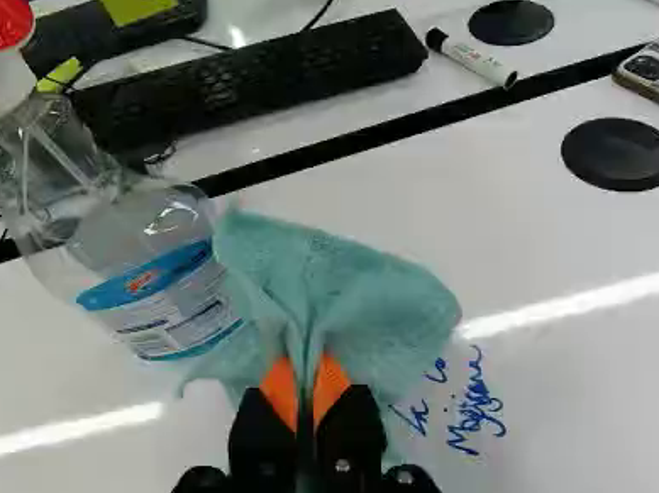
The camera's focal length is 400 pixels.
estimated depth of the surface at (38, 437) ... 0.290 m
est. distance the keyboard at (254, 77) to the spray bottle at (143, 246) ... 0.308 m
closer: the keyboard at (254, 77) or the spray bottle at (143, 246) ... The spray bottle
